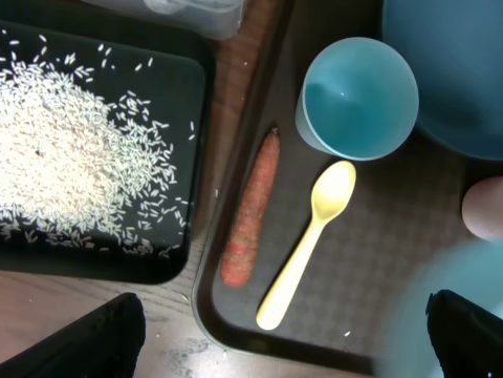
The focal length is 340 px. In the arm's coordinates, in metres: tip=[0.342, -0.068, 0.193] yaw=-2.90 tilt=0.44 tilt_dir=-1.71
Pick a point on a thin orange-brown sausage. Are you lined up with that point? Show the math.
Thin orange-brown sausage: at (240, 255)
Where the gripper would land: (243, 221)
Offset right in the image ≈ -0.001 m
Offset up in the image ≈ -0.026 m
Image right, in the arm's axes = (cos(yaw), sin(yaw)) = (cos(-2.90), sin(-2.90)) = (-0.971, -0.239)
Image up, in the arm's axes = (-sin(yaw), cos(yaw)) = (0.239, -0.971)
Move = offset right * image right + offset up * image up = -0.001 * (-0.971, -0.239) + (-0.026) * (0.239, -0.971) = (-0.005, 0.025) m
New position = tip + move = (0.342, -0.068) + (-0.005, 0.025) = (0.337, -0.043) m
Distance to move = sqrt((-0.005)^2 + 0.025^2) = 0.025 m
Lined up (within 0.02 m)? 0.025 >= 0.02, so no
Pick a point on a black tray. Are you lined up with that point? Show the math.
Black tray: at (77, 26)
Where the gripper would land: (243, 221)
Offset right in the image ≈ -0.126 m
Offset up in the image ≈ 0.148 m
Image right, in the arm's axes = (cos(yaw), sin(yaw)) = (cos(-2.90), sin(-2.90)) = (-0.971, -0.239)
Image up, in the arm's axes = (-sin(yaw), cos(yaw)) = (0.239, -0.971)
Move = offset right * image right + offset up * image up = -0.126 * (-0.971, -0.239) + 0.148 * (0.239, -0.971) = (0.158, -0.114) m
New position = tip + move = (0.342, -0.068) + (0.158, -0.114) = (0.500, -0.182) m
Distance to move = sqrt(0.158^2 + (-0.114)^2) = 0.195 m
Lined up (within 0.02 m)? 0.195 >= 0.02, so no
